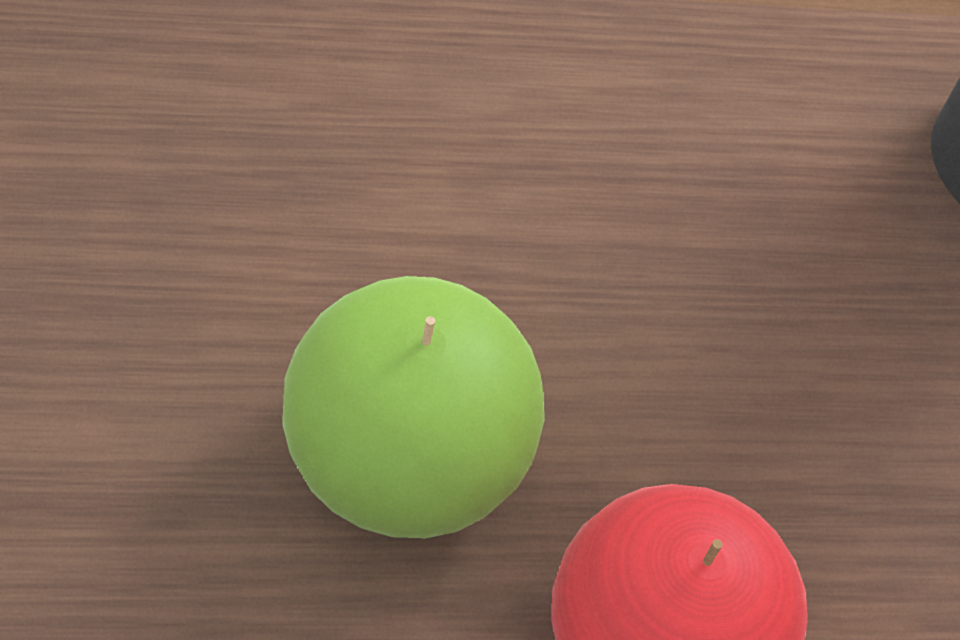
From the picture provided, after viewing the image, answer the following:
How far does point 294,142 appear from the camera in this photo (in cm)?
53.9

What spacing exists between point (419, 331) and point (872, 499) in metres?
0.16

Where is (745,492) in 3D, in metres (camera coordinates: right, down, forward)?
(0.081, 0.053, 0.487)

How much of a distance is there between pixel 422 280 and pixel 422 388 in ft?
0.13

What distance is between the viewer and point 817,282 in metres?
0.54

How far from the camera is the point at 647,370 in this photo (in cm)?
50.7

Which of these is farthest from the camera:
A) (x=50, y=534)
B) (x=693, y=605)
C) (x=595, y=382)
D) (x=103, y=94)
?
(x=103, y=94)

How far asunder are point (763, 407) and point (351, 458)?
15.2 cm

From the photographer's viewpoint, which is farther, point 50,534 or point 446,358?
point 50,534

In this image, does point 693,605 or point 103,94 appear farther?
point 103,94

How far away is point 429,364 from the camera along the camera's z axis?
0.42 metres

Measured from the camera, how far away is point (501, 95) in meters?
0.56

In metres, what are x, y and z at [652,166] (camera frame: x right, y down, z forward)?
(0.060, -0.053, 0.555)

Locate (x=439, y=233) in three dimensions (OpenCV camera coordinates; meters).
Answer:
(-0.013, -0.029, 0.526)

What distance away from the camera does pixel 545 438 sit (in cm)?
48.8

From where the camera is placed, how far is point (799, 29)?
602 mm

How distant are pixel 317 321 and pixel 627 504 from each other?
0.10m

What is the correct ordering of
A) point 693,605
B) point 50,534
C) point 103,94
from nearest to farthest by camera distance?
point 693,605, point 50,534, point 103,94

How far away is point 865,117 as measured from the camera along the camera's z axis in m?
0.58

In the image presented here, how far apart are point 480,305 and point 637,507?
0.230 feet

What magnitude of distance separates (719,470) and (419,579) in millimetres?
101

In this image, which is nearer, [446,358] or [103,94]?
[446,358]

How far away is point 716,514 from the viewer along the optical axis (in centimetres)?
41.2
